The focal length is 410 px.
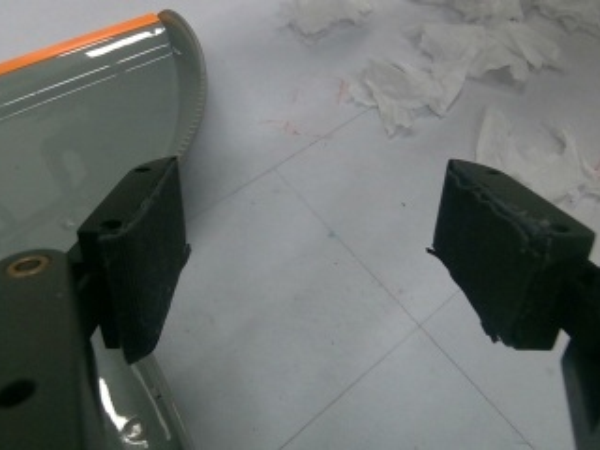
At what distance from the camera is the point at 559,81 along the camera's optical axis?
222 mm

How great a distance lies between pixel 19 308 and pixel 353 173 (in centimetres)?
15.0

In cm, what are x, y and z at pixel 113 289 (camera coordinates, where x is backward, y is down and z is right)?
(-7.6, 1.2, -3.6)

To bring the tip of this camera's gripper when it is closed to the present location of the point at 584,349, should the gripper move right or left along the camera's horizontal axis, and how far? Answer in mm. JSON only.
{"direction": "right", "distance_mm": 47}

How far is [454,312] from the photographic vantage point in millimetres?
160

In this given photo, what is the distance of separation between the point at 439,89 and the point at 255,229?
125 mm

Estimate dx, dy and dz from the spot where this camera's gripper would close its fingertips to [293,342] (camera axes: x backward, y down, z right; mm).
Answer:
(-45, 48, -4)

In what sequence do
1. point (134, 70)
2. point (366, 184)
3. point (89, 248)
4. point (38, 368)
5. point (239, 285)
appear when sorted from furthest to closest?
point (134, 70) > point (366, 184) > point (239, 285) > point (89, 248) > point (38, 368)

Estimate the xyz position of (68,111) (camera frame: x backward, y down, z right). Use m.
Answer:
(-0.200, -0.057, -0.116)

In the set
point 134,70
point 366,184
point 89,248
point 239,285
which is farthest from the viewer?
point 134,70

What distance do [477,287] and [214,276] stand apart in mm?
102

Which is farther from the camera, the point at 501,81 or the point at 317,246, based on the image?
the point at 501,81

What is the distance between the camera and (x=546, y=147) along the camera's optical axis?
0.657ft

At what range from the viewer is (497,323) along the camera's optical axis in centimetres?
8.9

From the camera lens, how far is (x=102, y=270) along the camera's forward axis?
0.076 meters

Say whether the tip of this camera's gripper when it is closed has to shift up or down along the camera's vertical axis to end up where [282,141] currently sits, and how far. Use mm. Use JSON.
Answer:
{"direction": "up", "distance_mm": 36}

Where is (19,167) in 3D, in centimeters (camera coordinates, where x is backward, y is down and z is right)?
(-18.3, -2.7, -13.0)

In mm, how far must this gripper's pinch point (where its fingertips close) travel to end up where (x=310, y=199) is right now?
75

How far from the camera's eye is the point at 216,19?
239mm

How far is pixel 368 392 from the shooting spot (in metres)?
0.145

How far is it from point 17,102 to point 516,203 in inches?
8.99

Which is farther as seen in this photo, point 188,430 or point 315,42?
point 315,42

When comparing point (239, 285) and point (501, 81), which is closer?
point (239, 285)

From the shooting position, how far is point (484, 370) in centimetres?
15.0

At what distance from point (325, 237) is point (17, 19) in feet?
0.741

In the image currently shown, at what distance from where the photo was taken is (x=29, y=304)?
0.064 meters

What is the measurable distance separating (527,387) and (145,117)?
0.201 meters
